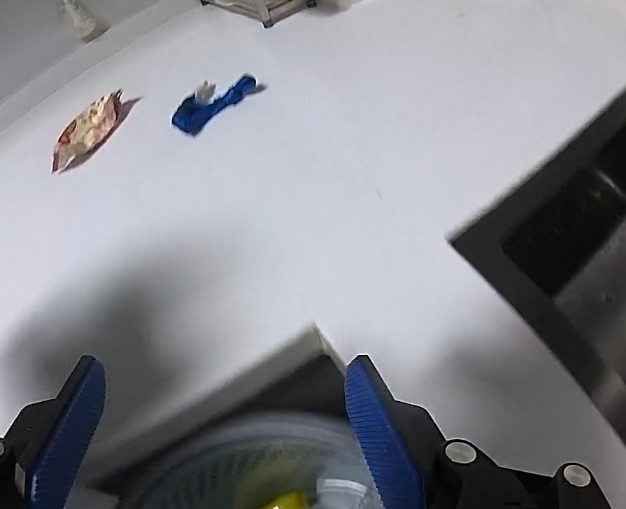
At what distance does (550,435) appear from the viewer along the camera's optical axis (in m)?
0.178

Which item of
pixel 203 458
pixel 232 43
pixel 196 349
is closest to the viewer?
pixel 196 349

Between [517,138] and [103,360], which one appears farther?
[517,138]

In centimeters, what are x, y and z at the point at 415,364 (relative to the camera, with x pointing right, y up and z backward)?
(5.5, -5.6, -21.6)

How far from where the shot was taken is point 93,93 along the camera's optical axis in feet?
1.649

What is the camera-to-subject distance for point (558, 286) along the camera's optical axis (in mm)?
222

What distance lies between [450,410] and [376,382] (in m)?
0.116

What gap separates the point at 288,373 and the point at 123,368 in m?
0.105

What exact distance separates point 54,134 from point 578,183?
1.852ft

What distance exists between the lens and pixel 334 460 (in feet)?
1.019

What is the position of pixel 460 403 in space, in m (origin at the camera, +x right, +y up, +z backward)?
(0.077, -0.073, -0.199)

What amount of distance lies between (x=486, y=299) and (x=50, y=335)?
29.8 cm

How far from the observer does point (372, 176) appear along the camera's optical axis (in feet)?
0.978

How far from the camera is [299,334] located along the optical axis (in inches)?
9.52

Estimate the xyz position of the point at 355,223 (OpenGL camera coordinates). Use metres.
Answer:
(0.028, 0.020, -0.278)

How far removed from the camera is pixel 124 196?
0.348 metres

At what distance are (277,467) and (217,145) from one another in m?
0.289

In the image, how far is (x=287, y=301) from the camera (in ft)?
0.834

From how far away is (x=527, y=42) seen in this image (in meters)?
0.365

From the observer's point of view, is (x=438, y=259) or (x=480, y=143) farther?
(x=480, y=143)

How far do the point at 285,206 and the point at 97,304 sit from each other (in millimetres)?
153

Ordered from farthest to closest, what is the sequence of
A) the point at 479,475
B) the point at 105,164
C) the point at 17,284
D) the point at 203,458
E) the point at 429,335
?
the point at 105,164 > the point at 17,284 > the point at 203,458 > the point at 429,335 > the point at 479,475

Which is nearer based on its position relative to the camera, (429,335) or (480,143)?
(429,335)
